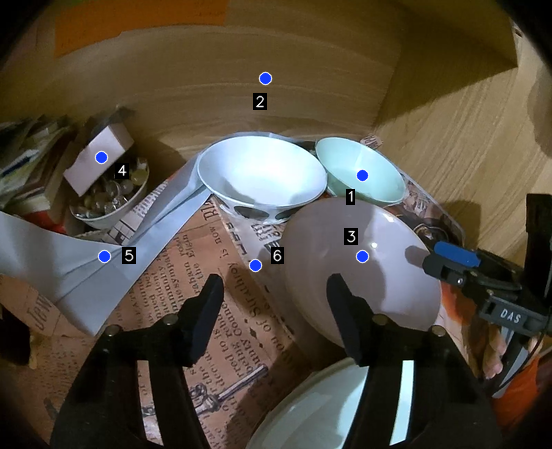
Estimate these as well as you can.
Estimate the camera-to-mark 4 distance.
The depth is 14.2 cm.
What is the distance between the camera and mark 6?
Close to 20.0 cm.
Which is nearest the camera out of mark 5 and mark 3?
Should be mark 5.
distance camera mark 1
Its depth is about 32.8 cm.
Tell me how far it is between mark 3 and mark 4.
Around 28.6 cm, point to point.
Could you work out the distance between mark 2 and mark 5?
I get 28.1 cm.
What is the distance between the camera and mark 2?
The camera is 23.3 cm from mark 2.
